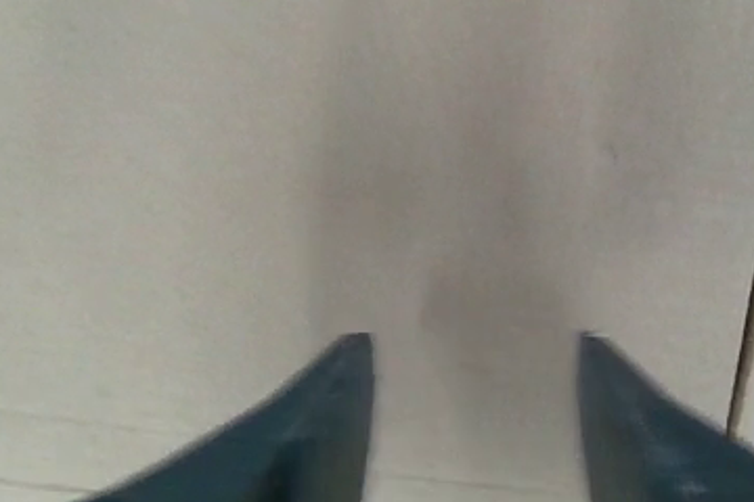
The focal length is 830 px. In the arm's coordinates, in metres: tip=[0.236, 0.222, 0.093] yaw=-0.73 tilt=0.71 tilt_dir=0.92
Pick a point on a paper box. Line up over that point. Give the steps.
Paper box: pixel (241, 53)
Where the gripper would land: (488, 280)
Error right in the picture: about -0.063 m
Error up in the picture: about 0.057 m
Picture right, in the arm's axes = (cos(yaw), sin(yaw)) = (cos(-0.73), sin(-0.73)) = (0.745, -0.667)
Picture up, in the arm's axes = (-sin(yaw), cos(yaw)) = (0.667, 0.745)
Move = error right * picture right + error up * picture up = -0.063 * (0.745, -0.667) + 0.057 * (0.667, 0.745) = (-0.009, 0.084) m
New position = tip + move = (0.236, 0.222) + (-0.009, 0.084) = (0.227, 0.306) m
Distance to move = sqrt((-0.009)^2 + 0.084^2) = 0.084 m
Lined up before the move (within 0.02 m)? 0.084 >= 0.02, so no
